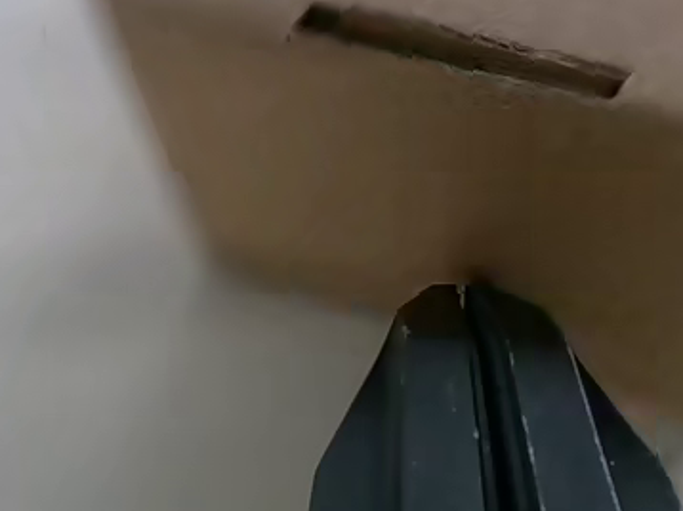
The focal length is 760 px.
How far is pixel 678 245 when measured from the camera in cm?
7.8

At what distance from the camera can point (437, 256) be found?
9.6 centimetres

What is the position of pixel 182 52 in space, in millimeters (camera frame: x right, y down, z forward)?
(-18, -23, 88)

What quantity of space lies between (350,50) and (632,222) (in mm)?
34

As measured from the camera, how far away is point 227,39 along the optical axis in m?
0.08

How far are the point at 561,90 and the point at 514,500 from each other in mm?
37

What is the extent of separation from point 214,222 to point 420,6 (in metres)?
0.05

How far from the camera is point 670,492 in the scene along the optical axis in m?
0.06

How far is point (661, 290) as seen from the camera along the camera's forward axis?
0.08 meters

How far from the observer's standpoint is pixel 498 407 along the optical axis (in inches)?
2.61

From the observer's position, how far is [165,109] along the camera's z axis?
0.322 ft

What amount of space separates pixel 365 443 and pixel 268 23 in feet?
0.14

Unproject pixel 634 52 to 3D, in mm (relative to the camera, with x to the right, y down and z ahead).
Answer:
(28, -20, 71)

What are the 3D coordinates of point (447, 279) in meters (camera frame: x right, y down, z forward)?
(0.014, 0.003, 0.099)

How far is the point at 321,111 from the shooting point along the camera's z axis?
8.5 cm

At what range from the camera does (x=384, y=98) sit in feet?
0.26
